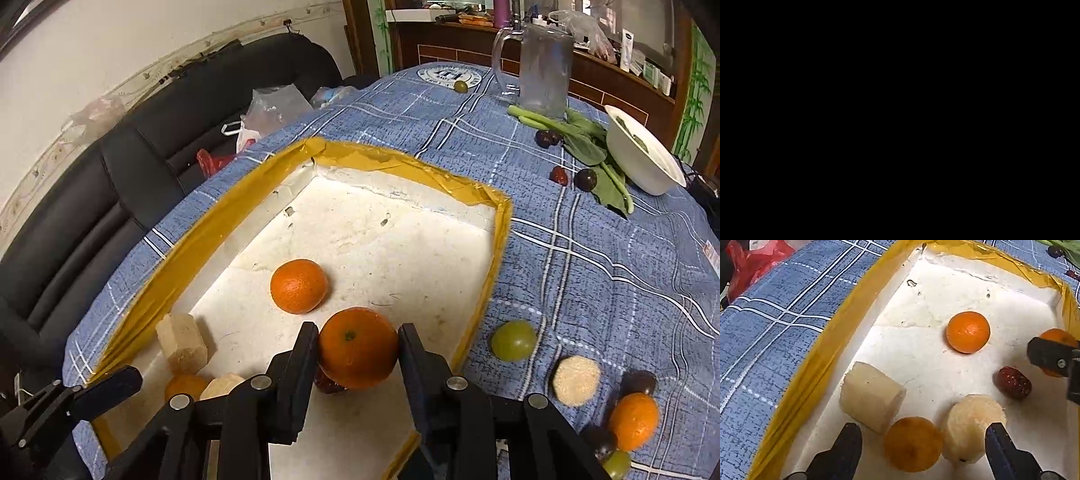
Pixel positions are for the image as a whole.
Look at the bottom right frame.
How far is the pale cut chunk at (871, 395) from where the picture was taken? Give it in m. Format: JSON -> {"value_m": 0.142}
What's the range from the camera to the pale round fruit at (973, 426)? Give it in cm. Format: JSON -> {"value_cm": 14.0}
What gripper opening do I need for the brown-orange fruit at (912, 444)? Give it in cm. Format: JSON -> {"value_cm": 3.4}
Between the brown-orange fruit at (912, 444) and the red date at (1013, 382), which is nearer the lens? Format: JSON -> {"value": "brown-orange fruit"}
